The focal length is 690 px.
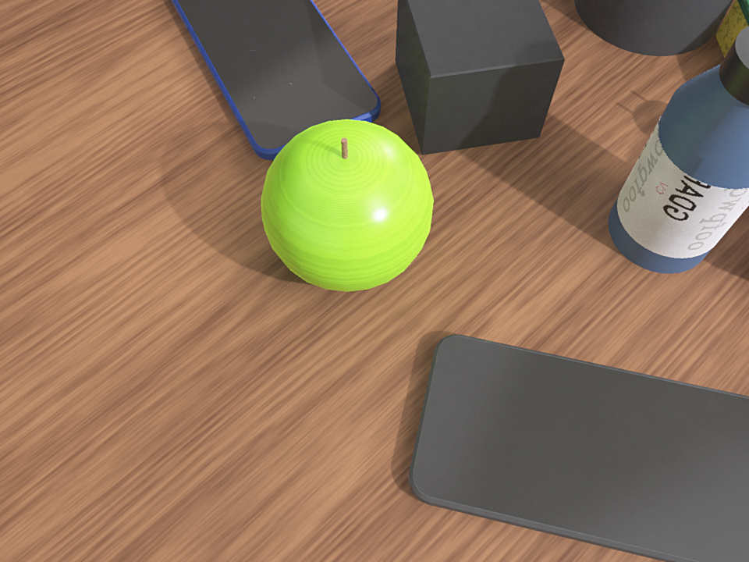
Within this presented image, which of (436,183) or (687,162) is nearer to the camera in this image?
(687,162)

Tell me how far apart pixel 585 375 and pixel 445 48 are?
16.3 cm

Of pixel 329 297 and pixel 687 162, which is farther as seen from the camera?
pixel 329 297

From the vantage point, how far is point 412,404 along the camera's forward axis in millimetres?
302

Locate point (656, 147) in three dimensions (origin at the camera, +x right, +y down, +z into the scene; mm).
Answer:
(117, -56, 288)

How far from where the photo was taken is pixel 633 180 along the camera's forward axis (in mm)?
314

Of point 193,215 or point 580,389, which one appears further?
point 193,215

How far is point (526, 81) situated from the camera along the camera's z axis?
0.332 meters

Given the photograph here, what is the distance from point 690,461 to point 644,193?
0.375 ft

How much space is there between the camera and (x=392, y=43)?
1.334 ft

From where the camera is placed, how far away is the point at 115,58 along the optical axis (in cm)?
39.9

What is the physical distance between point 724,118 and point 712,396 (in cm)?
11.7

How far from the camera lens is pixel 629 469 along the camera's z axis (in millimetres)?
281

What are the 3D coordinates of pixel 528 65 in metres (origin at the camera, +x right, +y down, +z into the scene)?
(0.072, -0.100, 0.323)

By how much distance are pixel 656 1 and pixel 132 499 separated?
35.8 centimetres

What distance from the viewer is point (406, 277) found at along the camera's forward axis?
0.332 metres

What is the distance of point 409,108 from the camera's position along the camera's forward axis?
380mm
